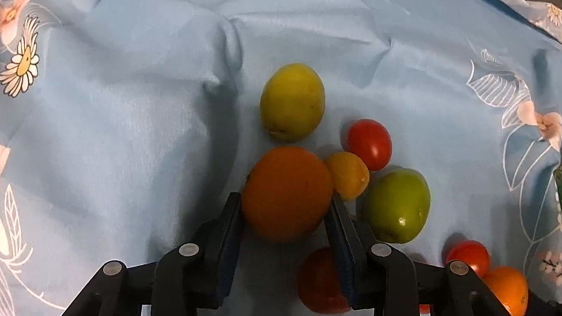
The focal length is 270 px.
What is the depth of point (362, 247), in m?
0.080
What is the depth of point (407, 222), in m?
0.110
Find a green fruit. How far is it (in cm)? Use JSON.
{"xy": [397, 209], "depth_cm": 11.1}
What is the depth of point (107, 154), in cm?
11.0
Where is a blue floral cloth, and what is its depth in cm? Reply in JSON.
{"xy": [102, 127], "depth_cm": 11.1}
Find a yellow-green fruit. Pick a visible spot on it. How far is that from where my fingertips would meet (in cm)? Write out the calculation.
Where the fingertips would meet: pixel (286, 201), depth ≈ 13.1 cm
Yellow-green fruit: pixel (292, 103), depth ≈ 12.7 cm
Forward = object depth - fingertip depth = 12.7 - 13.1 = -0.4 cm
Right of the fingertips ≈ 0.3 cm
Down from the fingertips ≈ -4.8 cm
Straight-line distance = √(forward² + right² + down²) = √((-0.4)² + 0.3² + (-4.8)²) = 4.8 cm
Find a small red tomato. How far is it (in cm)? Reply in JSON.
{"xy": [368, 138], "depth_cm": 13.7}
